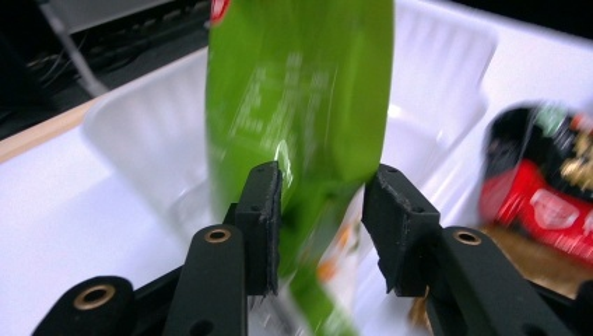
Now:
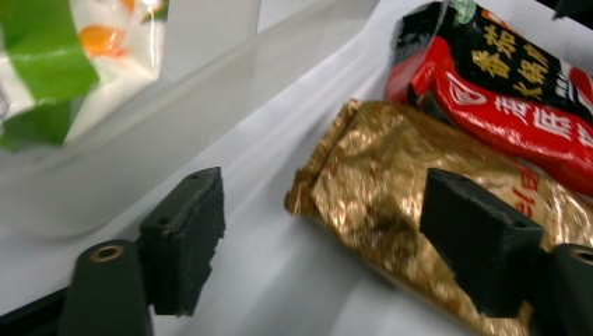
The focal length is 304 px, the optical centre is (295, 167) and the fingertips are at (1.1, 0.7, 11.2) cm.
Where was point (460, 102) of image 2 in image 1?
[546, 226]
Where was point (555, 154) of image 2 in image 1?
out of view
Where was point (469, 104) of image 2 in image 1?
[554, 228]
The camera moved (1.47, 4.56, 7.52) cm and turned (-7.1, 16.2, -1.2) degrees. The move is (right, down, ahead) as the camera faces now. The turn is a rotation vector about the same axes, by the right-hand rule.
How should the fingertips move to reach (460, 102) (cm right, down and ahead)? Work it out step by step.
In image 1: (546, 226)
Lens distortion: small
With the camera's turn undone = (546, 226) rotated by (7.1, -16.2, 1.2) degrees = (423, 185)
Shift in y = 185 - 102 = 83 px
Pixels from centre = 185 - 167 = 18 px
Depth = (focal length · move down - pixels from centre · move ahead) / shift = (304 · 4.56 - 18 · 7.52) / 83 = (1386.24 - 135.36) / 83 = 1250.88 / 83 = 15.1 cm
Right of the camera ≈ 8.3 cm
Down from the camera ≈ -3.3 cm
Offset = (right, down, depth) - fingertips = (8.3, -3.3, 15.1) - (1.1, 0.7, 11.2) = (7.2, -4.0, 3.9) cm
Would the fingertips close on that exact spot? no
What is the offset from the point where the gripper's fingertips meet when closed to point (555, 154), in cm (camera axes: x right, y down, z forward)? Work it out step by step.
In image 1: out of view, so can't triangulate
Depth by eye ≈ 14.0 cm
Right of the camera ≈ 12.2 cm
Down from the camera ≈ -0.6 cm
Offset = (right, down, depth) - fingertips = (12.2, -0.6, 14.0) - (1.1, 0.7, 11.2) = (11.1, -1.3, 2.8) cm
Would the fingertips close on that exact spot? no
